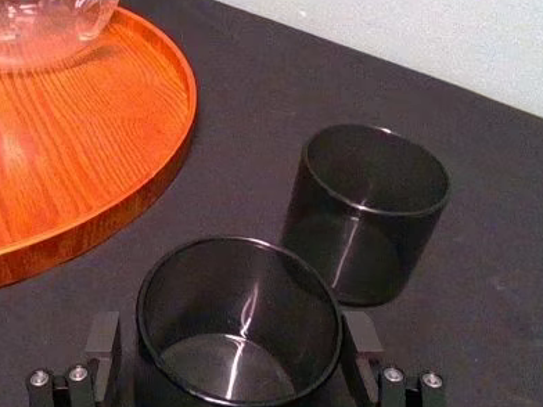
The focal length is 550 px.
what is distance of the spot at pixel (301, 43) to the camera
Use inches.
19.0 inches

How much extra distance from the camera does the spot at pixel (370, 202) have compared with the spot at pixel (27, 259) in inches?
2.3 inches

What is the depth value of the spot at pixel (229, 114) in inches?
14.7 inches

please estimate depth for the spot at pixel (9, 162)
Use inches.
11.5 inches

